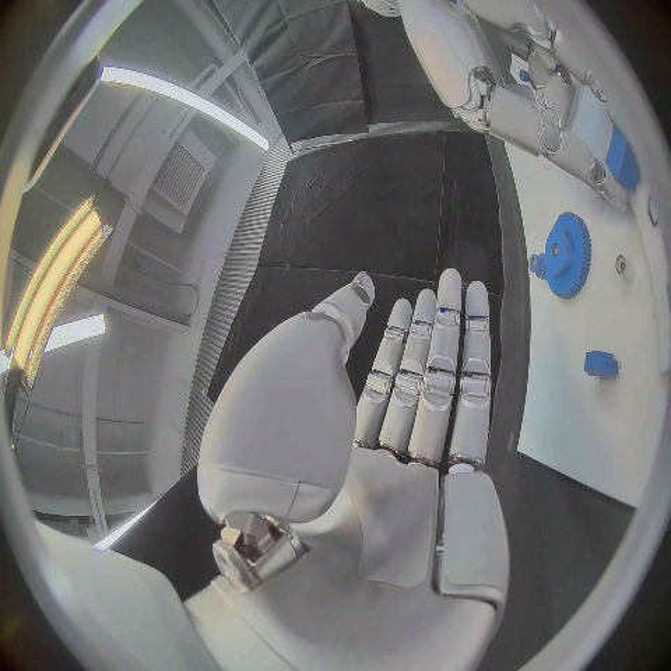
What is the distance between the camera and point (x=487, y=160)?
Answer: About 60.1 cm.
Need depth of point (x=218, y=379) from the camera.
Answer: That's 100.2 cm.
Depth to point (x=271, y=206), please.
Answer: About 115.3 cm.
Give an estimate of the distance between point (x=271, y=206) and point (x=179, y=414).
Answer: Roughly 153.3 cm.
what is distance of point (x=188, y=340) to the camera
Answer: I'd say 131.3 cm.
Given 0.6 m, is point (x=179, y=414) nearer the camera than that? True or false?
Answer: False.
